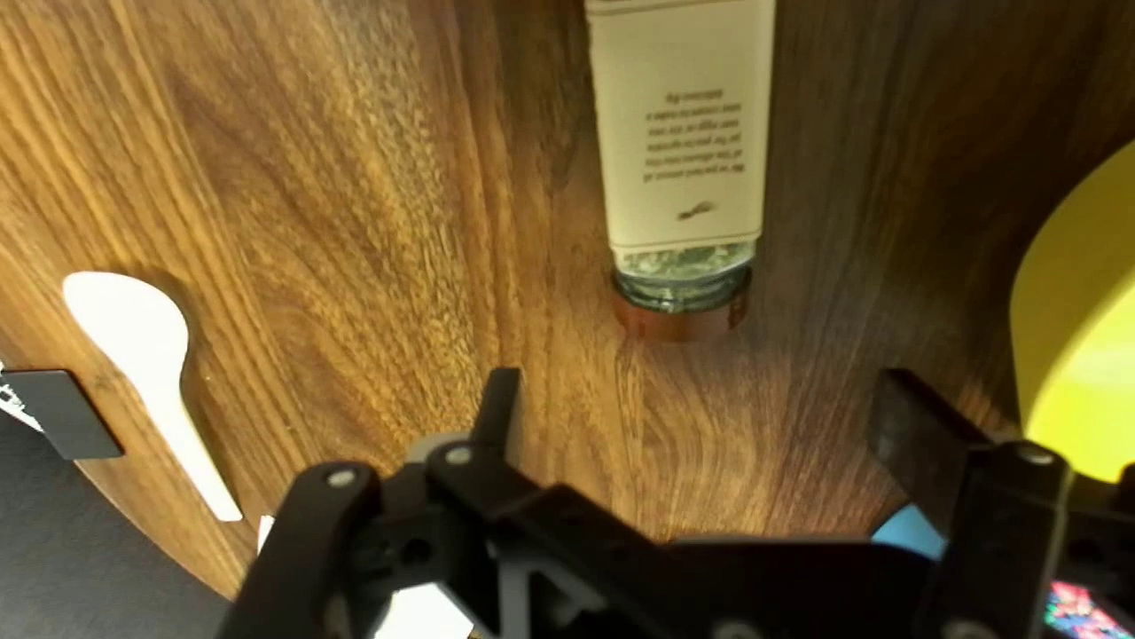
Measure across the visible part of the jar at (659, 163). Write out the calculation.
Actual size ≈ 4.2 cm
Edge pixels: (601, 163), (766, 163)
Apparent size = 766 - 601 = 165 px
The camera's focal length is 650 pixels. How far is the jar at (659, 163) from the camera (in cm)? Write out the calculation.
Depth = focal length · actual size / apparent size = 650 · 4.2 / 165 = 16.5 cm
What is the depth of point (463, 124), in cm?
20.1
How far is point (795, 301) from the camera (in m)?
0.246
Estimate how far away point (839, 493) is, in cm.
31.4
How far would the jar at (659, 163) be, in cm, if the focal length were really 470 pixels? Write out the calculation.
Depth = focal length · actual size / apparent size = 470 · 4.2 / 165 = 12.0 cm
